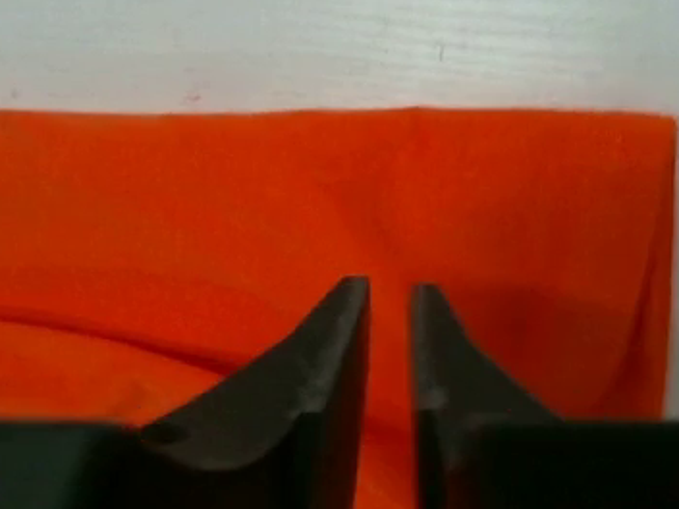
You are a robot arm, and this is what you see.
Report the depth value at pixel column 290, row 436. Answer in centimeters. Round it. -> 8 cm
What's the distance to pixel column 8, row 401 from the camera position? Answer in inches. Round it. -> 11 in
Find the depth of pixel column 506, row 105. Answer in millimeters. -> 201 mm
